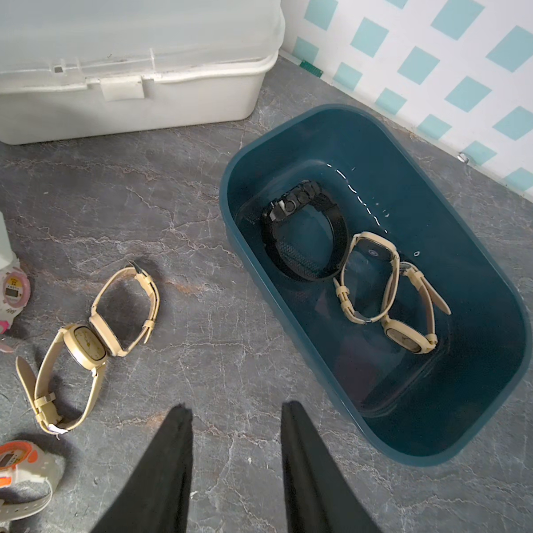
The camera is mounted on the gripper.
If the photo were rotated 180 degrees, which side of the black watch near (307,195) would the beige watch near (91,341) be on, left or right?
right
Copying the photo's arrangement of the beige watch near (91,341) and the black watch near (307,195) onto a shelf, which side would the beige watch near (91,341) occupy, right or left?
left
Scrolling through this picture from its lower end, which of the beige watch near (91,341) or the black watch near (307,195) do you come across first?
the beige watch
